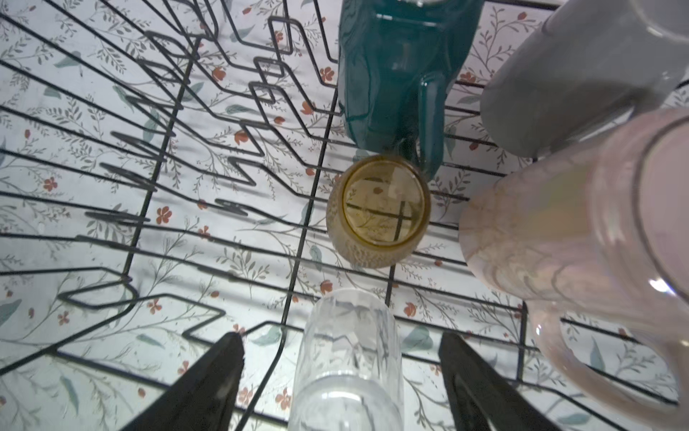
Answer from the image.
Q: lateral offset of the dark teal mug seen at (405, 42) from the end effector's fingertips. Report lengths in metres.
right 0.030 metres

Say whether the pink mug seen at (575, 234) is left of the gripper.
nope

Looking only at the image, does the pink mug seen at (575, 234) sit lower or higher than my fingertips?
higher

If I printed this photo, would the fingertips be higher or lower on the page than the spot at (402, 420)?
higher

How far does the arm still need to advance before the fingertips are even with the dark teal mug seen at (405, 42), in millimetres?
about 76 millimetres

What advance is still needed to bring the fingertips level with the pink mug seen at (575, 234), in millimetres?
about 23 millimetres

